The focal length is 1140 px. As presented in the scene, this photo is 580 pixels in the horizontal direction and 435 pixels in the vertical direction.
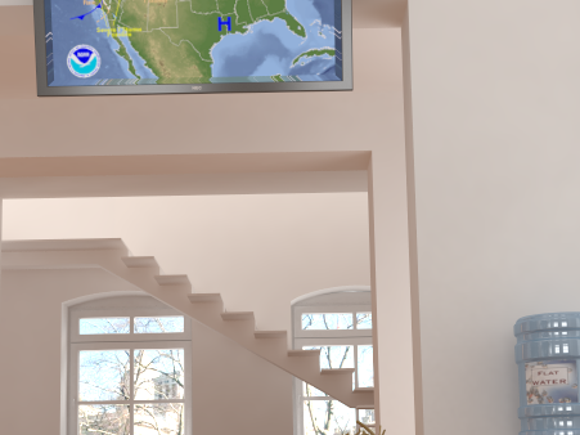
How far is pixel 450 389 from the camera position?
483cm

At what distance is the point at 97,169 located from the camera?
26.0 feet

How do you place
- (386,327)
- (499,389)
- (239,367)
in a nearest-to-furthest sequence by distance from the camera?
(499,389), (386,327), (239,367)

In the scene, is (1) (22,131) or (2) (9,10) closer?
(2) (9,10)

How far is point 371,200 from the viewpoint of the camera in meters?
7.76

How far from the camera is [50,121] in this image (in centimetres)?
767

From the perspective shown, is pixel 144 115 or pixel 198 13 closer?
pixel 198 13

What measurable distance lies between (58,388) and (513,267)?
23.6 ft

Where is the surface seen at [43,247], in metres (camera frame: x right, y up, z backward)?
(-2.30, -0.29, -10.65)

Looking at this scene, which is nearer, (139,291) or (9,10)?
(9,10)

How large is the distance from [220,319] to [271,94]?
3495 millimetres

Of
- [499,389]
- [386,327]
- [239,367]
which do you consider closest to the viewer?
[499,389]

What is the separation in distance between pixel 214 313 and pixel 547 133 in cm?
603

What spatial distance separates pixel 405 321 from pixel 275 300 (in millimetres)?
4118

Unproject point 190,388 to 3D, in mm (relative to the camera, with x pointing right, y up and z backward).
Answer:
(-1008, -1734, -11515)

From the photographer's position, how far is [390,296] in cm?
739

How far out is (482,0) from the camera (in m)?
5.22

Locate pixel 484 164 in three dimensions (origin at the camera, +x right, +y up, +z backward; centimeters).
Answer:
(86, 23, -505)

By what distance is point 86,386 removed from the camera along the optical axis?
43.6ft

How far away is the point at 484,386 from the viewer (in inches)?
190

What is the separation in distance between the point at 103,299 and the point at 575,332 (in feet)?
26.0

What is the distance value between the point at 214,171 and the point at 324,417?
5.85 meters

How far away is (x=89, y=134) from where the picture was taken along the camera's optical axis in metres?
7.65
